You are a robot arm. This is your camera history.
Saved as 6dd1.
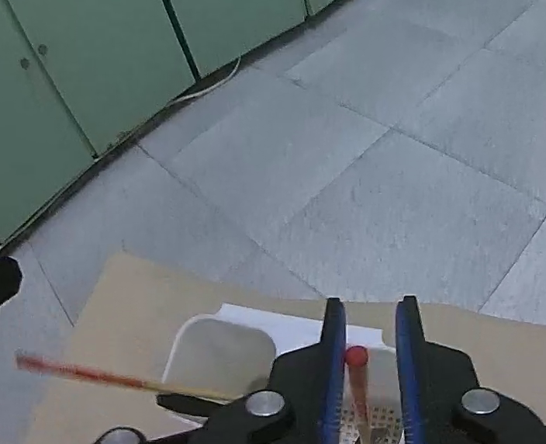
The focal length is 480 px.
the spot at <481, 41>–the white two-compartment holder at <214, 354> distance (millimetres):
1505
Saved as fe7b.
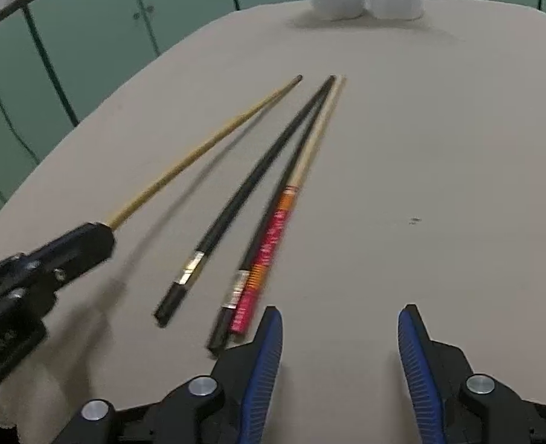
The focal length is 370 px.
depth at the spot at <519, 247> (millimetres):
143
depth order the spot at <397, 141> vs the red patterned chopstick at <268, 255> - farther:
spot at <397, 141>
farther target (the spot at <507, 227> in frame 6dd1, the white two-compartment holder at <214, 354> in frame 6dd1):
spot at <507, 227> in frame 6dd1
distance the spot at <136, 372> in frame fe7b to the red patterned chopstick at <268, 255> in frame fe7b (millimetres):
84
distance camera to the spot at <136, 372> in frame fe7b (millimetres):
153
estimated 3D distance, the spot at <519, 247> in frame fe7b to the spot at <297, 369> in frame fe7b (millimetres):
114
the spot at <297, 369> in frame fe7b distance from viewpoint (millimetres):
136
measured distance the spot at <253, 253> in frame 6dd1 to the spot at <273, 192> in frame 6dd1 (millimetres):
187
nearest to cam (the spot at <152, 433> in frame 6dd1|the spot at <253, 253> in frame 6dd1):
spot at <152, 433> in frame 6dd1
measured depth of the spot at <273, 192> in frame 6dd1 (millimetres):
1245
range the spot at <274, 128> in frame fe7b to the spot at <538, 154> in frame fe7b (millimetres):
180
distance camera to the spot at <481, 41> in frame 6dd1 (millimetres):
1423
